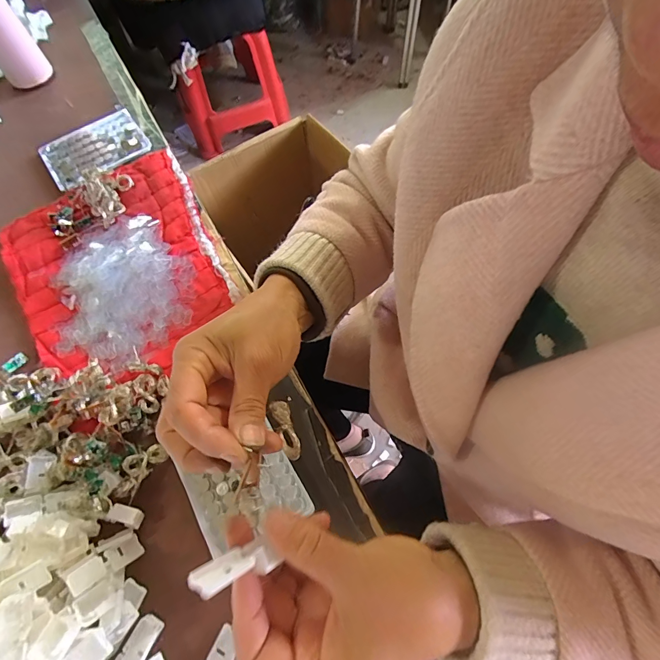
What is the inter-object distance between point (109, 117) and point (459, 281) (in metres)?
0.565

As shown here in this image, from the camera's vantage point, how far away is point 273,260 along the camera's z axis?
28.8cm

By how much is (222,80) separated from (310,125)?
94.7 centimetres

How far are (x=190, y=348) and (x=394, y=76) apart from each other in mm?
1804

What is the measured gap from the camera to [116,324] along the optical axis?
40.2 centimetres

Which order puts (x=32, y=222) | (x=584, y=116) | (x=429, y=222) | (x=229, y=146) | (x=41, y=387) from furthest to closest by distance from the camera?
1. (x=229, y=146)
2. (x=32, y=222)
3. (x=41, y=387)
4. (x=429, y=222)
5. (x=584, y=116)

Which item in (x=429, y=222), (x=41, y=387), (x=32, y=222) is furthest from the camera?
(x=32, y=222)

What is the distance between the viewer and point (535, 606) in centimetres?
20.5

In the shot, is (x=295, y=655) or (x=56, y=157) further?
(x=56, y=157)

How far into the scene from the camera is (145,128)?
0.530 meters

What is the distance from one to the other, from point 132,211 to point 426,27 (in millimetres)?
1714

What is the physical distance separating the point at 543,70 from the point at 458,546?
0.269 m

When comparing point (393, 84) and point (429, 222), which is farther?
point (393, 84)

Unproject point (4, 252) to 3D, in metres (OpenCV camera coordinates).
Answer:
(-0.371, -0.088, 0.428)

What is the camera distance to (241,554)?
19.7 centimetres

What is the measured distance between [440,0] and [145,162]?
1.791 metres

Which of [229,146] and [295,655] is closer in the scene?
[295,655]

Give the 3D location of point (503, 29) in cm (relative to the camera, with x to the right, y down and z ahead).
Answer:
(8.7, -15.1, 18.8)

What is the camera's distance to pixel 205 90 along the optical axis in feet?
4.099

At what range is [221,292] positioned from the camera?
42.0 centimetres

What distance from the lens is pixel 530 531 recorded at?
0.252 metres

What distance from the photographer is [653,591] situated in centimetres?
22.1

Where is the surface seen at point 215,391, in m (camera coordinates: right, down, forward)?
(-0.074, 0.040, 0.244)
